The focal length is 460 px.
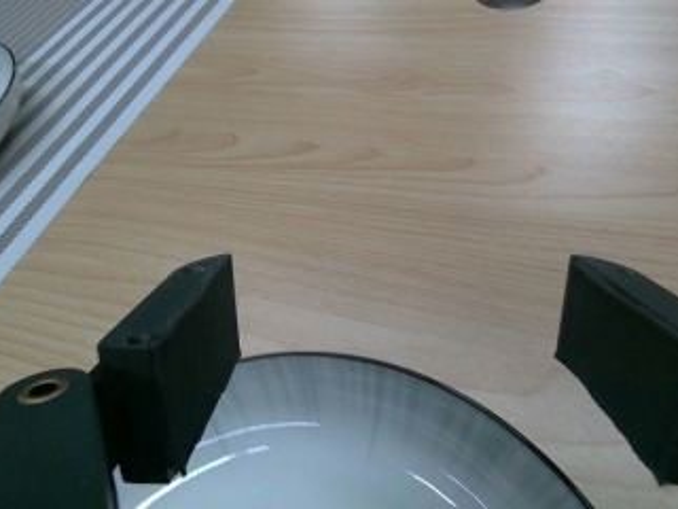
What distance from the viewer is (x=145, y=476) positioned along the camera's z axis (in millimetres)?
71

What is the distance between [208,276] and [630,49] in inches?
10.57

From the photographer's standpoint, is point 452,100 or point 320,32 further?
point 320,32

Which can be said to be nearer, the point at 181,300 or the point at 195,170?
the point at 181,300

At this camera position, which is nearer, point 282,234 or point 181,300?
point 181,300

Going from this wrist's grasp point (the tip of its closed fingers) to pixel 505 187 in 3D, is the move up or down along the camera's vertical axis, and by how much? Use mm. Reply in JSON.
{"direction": "up", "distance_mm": 39}

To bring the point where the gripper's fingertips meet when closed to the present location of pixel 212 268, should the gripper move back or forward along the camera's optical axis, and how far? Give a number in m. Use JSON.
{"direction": "back", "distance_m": 0.022}

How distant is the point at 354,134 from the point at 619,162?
13.0cm

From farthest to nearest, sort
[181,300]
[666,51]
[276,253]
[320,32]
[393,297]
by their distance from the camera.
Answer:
1. [320,32]
2. [666,51]
3. [276,253]
4. [393,297]
5. [181,300]

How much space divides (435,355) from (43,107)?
321mm

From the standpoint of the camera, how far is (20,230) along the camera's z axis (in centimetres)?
25.9

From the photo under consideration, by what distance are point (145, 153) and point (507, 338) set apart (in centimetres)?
22.6

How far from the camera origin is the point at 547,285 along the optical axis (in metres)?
0.178

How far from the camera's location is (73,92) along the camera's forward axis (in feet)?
1.090

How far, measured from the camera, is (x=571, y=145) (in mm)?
215

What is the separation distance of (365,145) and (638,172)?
130 millimetres

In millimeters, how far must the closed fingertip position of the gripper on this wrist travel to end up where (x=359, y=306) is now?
78

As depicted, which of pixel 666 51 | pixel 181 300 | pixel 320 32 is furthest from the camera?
pixel 320 32

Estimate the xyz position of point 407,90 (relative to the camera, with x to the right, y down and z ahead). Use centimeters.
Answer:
(4.0, -9.4, 26.1)

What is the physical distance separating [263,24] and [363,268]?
9.03 inches

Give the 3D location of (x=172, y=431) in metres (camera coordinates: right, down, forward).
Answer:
(-0.025, 0.027, 0.070)

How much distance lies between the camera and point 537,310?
0.173 metres

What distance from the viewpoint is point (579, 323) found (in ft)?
0.289

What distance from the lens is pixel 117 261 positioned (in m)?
0.231

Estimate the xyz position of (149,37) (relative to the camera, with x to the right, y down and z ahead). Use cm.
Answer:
(-14.5, -16.7, 35.8)

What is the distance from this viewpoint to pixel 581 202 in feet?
0.645

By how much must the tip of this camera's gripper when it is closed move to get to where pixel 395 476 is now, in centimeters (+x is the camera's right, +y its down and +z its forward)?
(0.2, 5.5, 1.9)
